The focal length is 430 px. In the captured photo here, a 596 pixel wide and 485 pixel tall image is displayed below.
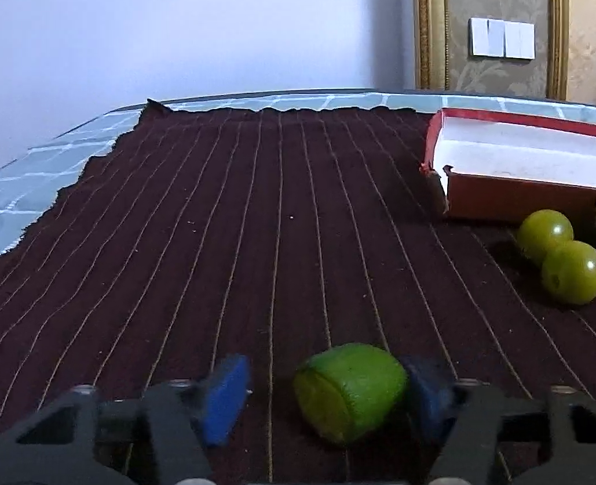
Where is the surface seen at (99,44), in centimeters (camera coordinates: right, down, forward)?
(-49.0, -48.2, 90.2)

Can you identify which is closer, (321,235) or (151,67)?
(321,235)

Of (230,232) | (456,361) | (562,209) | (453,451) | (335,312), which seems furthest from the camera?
(230,232)

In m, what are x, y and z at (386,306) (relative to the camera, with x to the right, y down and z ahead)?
(0.043, 0.031, 0.208)

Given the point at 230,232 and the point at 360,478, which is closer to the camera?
the point at 360,478

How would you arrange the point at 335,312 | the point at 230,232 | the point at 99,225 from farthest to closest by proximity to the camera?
the point at 99,225
the point at 230,232
the point at 335,312

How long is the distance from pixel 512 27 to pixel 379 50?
32.8 centimetres

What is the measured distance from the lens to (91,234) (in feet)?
0.999

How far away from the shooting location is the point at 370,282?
0.228 metres

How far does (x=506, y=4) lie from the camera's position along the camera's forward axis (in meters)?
0.807

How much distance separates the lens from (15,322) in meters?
0.216

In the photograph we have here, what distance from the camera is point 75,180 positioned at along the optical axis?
1.395 feet

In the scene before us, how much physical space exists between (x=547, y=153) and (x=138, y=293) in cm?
38.2

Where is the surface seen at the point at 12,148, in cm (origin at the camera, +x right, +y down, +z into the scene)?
(-79.7, -26.6, 99.7)

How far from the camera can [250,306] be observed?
0.216m

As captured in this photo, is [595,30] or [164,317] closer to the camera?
[164,317]

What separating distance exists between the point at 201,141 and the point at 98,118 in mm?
368

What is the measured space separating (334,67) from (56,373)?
94.5 cm

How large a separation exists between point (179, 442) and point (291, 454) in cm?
7.6

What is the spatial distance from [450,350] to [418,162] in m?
0.226

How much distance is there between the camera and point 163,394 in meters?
0.095

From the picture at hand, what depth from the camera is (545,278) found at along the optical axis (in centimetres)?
19.5

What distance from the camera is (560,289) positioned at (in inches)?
7.32
